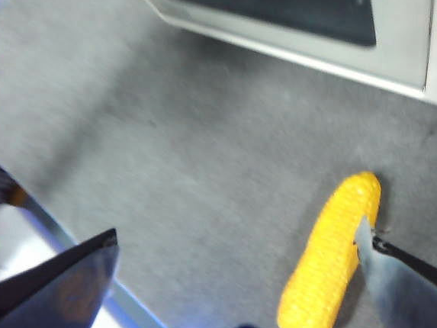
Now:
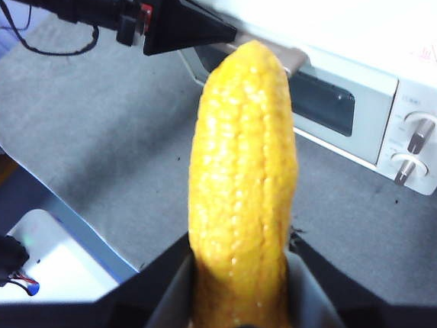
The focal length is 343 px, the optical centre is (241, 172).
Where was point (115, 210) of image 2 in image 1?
[84, 200]
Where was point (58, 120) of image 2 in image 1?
[22, 99]
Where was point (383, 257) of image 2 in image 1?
out of view
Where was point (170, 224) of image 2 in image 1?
[146, 211]
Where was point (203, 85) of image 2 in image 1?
[173, 21]
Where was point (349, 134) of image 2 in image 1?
[373, 42]
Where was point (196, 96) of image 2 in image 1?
[168, 39]
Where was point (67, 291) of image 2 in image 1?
hidden
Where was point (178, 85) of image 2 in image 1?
[147, 29]
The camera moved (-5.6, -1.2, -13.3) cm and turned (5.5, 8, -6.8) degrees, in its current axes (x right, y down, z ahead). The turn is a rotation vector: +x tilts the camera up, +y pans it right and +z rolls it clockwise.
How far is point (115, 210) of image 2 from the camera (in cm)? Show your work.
In image 1: (84, 200)
Lens distortion: small
Corrected for the turn = (84, 200) rotated by (-5.5, -8, 6.8) degrees = (15, 213)
Parallax in x = 15 - 115 = -100 px
Pixels from centre = 15 - 241 = -226 px
Depth = (focal length × move right - pixels from centre × move ahead) / parallax = (343 × (-5.6) - (-226) × (-13.3)) / (-100) = (-1920.8 - 3005.8) / (-100) = -4926.6 / (-100) = 49.3 cm
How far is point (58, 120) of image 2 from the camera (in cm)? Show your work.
In image 1: (22, 99)
Lens distortion: small
Corrected for the turn = (22, 99) rotated by (-5.5, -8, 6.8) degrees = (-37, 97)
Parallax in x = -37 - 58 = -95 px
Pixels from centre = -37 - 241 = -278 px
Depth = (focal length × move right - pixels from centre × move ahead) / parallax = (343 × (-5.6) - (-278) × (-13.3)) / (-95) = (-1920.8 - 3697.4) / (-95) = -5618.2 / (-95) = 59.1 cm
